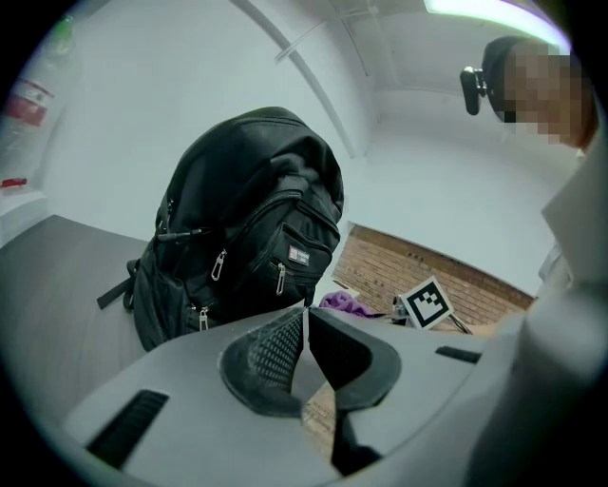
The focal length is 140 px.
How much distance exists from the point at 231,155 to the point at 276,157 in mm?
54

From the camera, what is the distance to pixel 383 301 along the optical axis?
1.345m

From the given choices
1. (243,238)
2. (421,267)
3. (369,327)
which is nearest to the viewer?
(369,327)

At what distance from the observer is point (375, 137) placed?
1.580 metres

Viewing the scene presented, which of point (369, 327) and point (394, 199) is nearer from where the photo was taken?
point (369, 327)

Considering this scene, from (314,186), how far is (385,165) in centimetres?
171.3

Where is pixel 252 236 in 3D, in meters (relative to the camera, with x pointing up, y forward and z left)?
(0.004, 0.153, 0.057)

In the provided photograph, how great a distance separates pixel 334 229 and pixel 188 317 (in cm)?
30.6

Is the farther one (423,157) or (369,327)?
(423,157)

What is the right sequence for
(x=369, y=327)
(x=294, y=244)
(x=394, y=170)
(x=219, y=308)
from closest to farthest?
(x=369, y=327), (x=219, y=308), (x=294, y=244), (x=394, y=170)

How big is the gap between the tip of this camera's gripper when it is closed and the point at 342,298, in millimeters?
176

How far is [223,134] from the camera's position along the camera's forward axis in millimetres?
132

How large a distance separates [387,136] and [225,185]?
221.0cm

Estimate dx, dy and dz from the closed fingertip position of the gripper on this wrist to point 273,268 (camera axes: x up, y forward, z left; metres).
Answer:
(0.018, 0.061, 0.046)

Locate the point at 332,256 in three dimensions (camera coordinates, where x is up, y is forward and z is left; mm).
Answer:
(-37, 309, -61)

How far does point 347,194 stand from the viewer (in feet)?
5.084

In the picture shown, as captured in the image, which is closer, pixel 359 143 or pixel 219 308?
pixel 219 308

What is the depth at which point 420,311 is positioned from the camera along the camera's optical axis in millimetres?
162

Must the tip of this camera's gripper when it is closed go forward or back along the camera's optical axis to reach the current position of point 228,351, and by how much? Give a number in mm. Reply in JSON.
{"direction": "back", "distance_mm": 61}

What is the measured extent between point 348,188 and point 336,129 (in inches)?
25.72

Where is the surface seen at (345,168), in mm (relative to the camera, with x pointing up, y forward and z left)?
(789, 1473, -461)

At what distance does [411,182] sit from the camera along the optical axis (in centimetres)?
127.4

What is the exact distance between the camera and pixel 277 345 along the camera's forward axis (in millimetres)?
73

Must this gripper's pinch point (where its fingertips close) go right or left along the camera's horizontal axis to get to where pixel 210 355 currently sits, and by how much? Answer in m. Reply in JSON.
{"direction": "left", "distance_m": 0.047}

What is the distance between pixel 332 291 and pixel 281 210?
1.028 meters

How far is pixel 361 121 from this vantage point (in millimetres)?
1300

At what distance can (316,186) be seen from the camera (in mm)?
267
